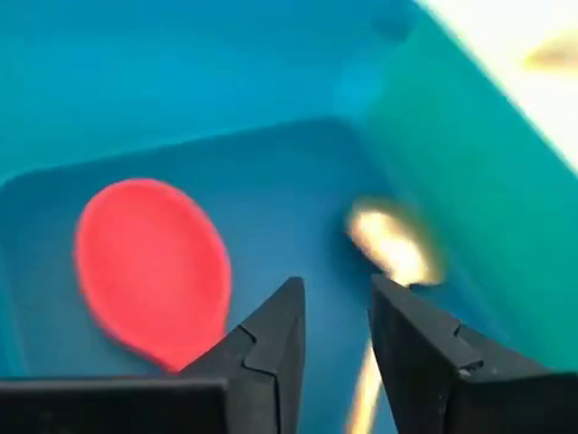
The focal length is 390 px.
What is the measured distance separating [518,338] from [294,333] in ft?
0.435

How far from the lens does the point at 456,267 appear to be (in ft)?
0.591

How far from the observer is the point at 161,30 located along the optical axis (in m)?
0.137

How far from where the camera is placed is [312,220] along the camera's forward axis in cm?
17.7

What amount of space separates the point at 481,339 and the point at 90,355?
0.116m

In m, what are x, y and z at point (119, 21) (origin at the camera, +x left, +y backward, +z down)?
(0.056, -0.130, -0.065)

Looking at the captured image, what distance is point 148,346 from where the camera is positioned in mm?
126

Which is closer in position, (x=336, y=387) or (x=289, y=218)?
(x=336, y=387)

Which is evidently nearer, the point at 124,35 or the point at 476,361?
the point at 476,361

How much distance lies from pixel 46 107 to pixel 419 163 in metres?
0.160

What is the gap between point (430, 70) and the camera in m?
0.175

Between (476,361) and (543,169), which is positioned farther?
(543,169)

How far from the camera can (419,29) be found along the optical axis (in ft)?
0.581

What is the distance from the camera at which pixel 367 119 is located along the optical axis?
214mm

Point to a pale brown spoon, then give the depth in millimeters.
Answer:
(393,245), 158 millimeters

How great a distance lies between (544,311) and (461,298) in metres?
0.033

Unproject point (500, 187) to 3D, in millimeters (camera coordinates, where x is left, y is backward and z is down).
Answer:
(-86, -156, -12)

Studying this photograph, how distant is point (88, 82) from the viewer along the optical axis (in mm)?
143

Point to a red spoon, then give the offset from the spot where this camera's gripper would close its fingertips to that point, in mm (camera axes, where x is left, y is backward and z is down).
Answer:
(153, 283), offset (59, -26, 3)
